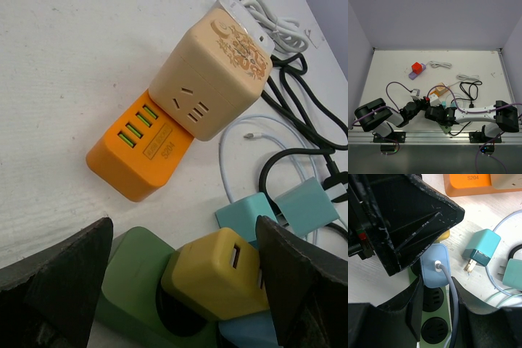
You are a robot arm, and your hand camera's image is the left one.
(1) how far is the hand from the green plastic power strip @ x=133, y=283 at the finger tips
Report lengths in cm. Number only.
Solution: 3.9
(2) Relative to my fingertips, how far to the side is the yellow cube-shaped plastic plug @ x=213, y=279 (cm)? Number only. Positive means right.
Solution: +1.4
